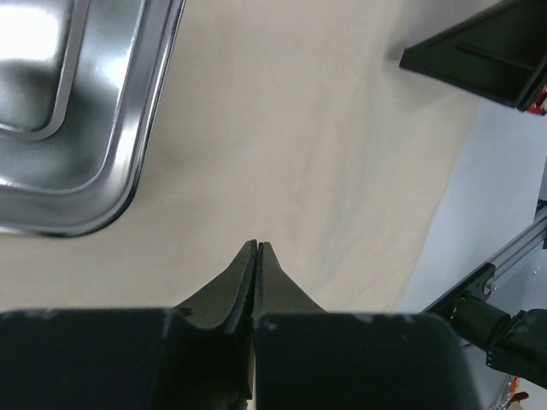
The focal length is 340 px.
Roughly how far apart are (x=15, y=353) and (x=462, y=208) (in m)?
0.464

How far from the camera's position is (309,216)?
276 millimetres

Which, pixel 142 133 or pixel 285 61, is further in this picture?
pixel 285 61

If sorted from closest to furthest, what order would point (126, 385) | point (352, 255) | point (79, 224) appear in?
point (126, 385)
point (79, 224)
point (352, 255)

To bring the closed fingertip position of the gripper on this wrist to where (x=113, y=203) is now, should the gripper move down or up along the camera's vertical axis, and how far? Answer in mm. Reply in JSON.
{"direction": "up", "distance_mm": 20}

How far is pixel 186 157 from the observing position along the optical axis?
0.206 metres

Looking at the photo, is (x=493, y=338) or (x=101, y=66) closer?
(x=101, y=66)

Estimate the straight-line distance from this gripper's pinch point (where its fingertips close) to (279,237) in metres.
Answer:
0.117

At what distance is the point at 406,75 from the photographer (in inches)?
11.29

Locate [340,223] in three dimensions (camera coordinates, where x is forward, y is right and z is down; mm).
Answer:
(299, 61, 13)

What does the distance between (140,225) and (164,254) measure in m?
0.026

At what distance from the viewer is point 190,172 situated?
210mm

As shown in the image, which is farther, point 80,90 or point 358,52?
point 358,52

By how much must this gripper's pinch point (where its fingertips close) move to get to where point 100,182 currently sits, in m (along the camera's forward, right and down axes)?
(0.034, -0.089, -0.032)

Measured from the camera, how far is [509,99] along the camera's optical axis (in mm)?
215

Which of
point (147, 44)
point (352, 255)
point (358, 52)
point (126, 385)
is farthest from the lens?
point (352, 255)

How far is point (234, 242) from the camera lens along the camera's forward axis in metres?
0.244

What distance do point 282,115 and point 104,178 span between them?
0.121 meters

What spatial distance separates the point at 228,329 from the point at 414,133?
0.310 meters

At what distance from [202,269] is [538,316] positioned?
42.8 centimetres

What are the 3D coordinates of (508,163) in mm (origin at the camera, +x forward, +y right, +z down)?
(446, 317, -61)

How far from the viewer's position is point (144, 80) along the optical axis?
181 mm

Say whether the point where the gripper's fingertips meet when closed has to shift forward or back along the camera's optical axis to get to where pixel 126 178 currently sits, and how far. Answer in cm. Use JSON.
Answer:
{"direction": "forward", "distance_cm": 4.0}

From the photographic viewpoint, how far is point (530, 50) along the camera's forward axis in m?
0.203

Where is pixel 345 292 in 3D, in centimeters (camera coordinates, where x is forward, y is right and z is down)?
(33.3, 7.4, 8.3)

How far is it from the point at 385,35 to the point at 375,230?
171 millimetres

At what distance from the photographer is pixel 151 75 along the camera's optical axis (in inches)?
7.17
